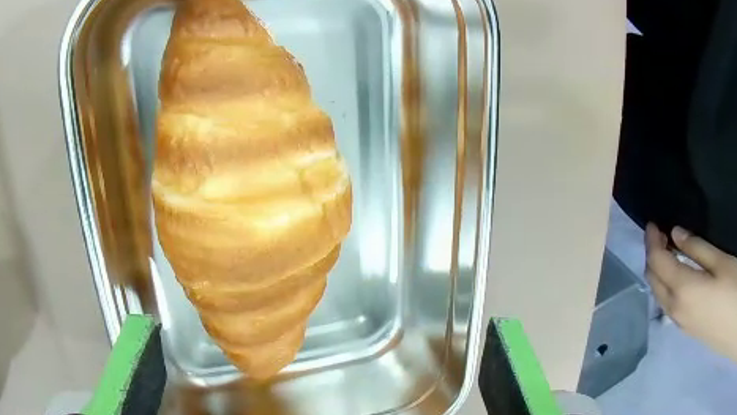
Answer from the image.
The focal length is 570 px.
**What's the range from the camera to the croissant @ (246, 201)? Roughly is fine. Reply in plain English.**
Relative to the camera, the croissant @ (246, 201) sits at a depth of 17 centimeters.

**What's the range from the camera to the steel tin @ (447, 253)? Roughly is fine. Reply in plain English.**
Relative to the camera, the steel tin @ (447, 253) sits at a depth of 21 centimeters.

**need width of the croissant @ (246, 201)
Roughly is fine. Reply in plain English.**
The true width of the croissant @ (246, 201) is 6 centimeters.

